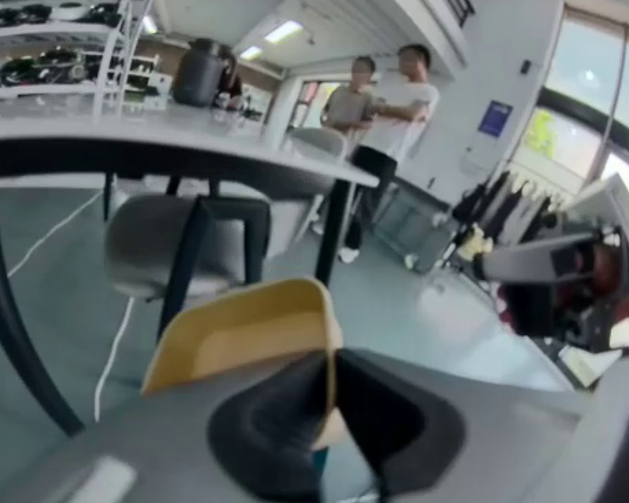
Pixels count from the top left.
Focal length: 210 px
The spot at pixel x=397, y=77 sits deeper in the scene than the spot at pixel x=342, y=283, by 115 cm.
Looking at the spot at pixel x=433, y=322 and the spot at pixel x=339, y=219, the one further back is the spot at pixel x=433, y=322.
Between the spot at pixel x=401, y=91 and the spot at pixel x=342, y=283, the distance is 140 cm.
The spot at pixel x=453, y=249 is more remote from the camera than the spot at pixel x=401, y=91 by 110 cm.
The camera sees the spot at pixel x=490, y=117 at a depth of 165 cm.
